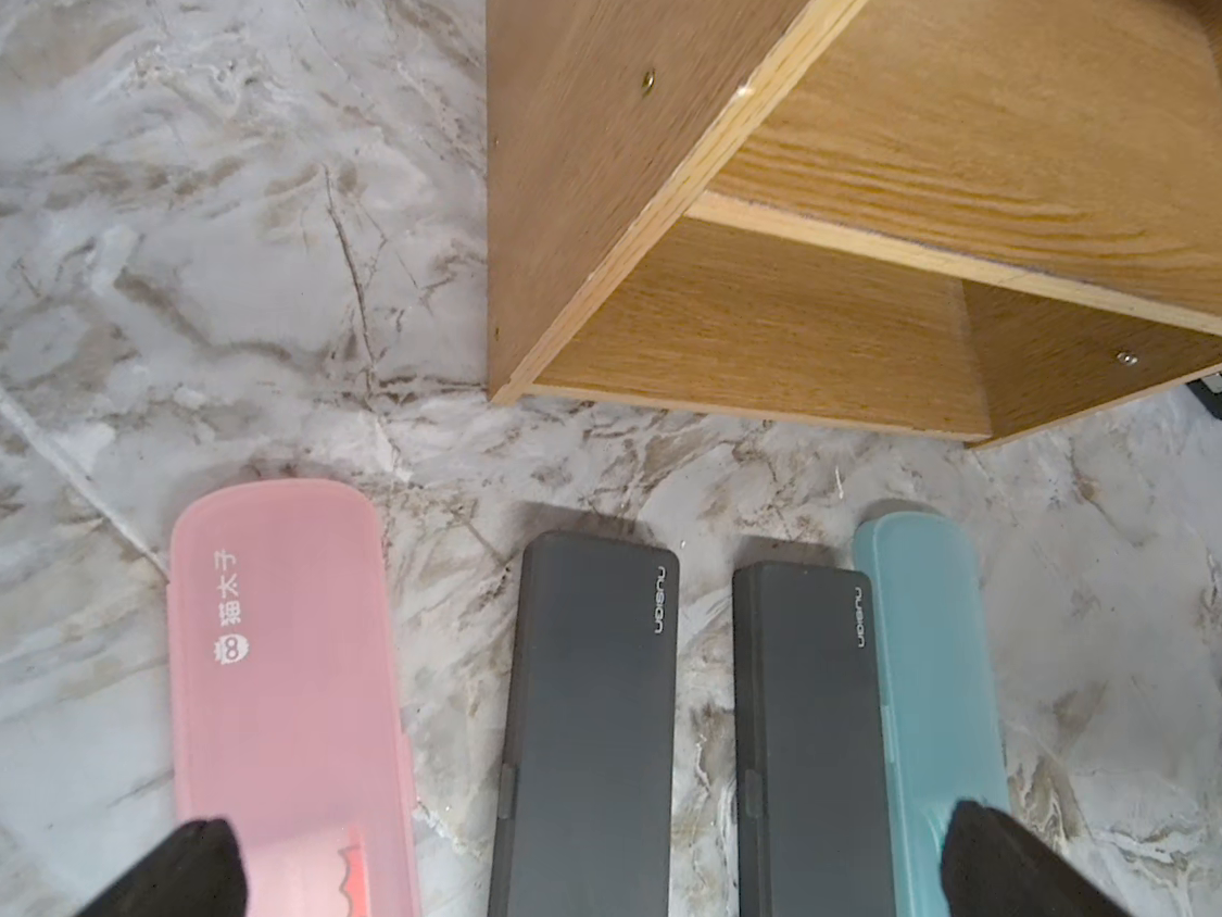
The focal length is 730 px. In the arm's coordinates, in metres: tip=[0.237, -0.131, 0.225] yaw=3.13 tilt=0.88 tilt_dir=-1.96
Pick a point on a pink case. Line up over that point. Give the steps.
Pink case: at (291, 752)
Where the gripper would land: (367, 756)
Gap right in the picture ≈ -0.027 m
Gap up in the picture ≈ 0.002 m
Picture right, in the arm's axes = (cos(yaw), sin(yaw)) = (cos(3.13), sin(3.13)) = (-1.000, 0.012)
Picture up, in the arm's axes = (-sin(yaw), cos(yaw)) = (-0.012, -1.000)
Move = gap right × picture right + gap up × picture up = -0.027 × (-1.000, 0.012) + 0.002 × (-0.012, -1.000) = (0.027, -0.002) m
Target = tip + move = (0.237, -0.131) + (0.027, -0.002) = (0.264, -0.133) m
Length of the move = √(0.027² + (-0.002)²) = 0.027 m
Lined up before moving (within 0.02 m)? 0.027 ≥ 0.02, so no
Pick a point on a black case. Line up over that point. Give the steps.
Black case: at (580, 861)
Where the gripper would land: (367, 756)
Gap right in the picture ≈ 0.080 m
Gap up in the picture ≈ -0.036 m
Picture right, in the arm's axes = (cos(yaw), sin(yaw)) = (cos(3.13), sin(3.13)) = (-1.000, 0.012)
Picture up, in the arm's axes = (-sin(yaw), cos(yaw)) = (-0.012, -1.000)
Move = gap right × picture right + gap up × picture up = 0.080 × (-1.000, 0.012) + (-0.036) × (-0.012, -1.000) = (-0.080, 0.037) m
Target = tip + move = (0.237, -0.131) + (-0.080, 0.037) = (0.157, -0.094) m
Length of the move = √((-0.080)² + 0.037²) = 0.088 m
Lined up before moving (within 0.02 m)? 0.088 ≥ 0.02, so no
